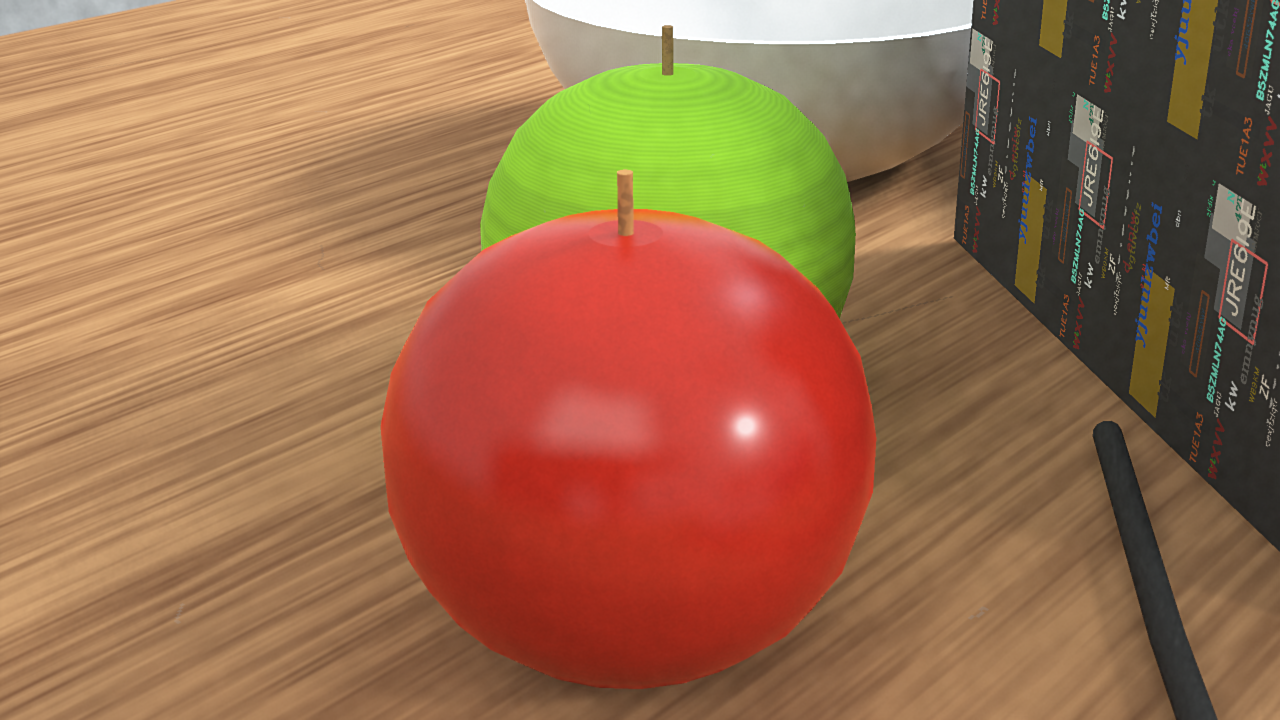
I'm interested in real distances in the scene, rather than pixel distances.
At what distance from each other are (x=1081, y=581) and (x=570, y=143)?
5.20 inches

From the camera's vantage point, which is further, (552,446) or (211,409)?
(211,409)

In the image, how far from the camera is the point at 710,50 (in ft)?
1.426

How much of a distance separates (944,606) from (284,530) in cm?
13.1

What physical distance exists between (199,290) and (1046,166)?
0.737 ft

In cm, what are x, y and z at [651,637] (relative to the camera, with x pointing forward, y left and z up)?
(23.9, -0.2, -4.2)

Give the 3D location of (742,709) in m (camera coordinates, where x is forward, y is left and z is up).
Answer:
(0.266, -0.017, -0.059)

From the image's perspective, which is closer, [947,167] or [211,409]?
[211,409]

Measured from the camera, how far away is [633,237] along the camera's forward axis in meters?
0.251

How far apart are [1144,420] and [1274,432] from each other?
51 mm

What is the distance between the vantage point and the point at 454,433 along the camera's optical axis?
237 millimetres

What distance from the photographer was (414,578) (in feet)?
0.991

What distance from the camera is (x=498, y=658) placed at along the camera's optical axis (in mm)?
279

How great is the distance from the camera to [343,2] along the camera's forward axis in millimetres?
731

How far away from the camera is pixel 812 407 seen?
240mm

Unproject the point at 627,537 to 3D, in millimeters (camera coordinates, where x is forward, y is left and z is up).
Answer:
(230, 2, -26)

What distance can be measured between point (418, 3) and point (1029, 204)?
40.1cm

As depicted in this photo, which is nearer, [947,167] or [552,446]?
[552,446]

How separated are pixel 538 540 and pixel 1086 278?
7.60 inches

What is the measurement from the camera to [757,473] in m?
0.233

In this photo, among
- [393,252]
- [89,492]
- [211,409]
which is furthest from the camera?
[393,252]

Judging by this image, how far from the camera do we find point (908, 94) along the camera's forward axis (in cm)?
44.7

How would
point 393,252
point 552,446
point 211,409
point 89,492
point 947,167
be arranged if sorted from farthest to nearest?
1. point 947,167
2. point 393,252
3. point 211,409
4. point 89,492
5. point 552,446
